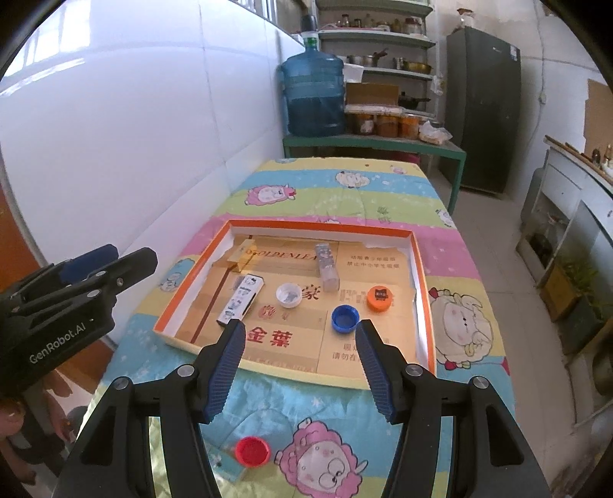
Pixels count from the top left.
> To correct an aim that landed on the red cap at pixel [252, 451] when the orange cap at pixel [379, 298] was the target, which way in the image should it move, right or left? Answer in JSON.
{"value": "right"}
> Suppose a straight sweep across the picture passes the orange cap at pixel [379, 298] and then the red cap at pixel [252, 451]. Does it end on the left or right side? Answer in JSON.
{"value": "left"}
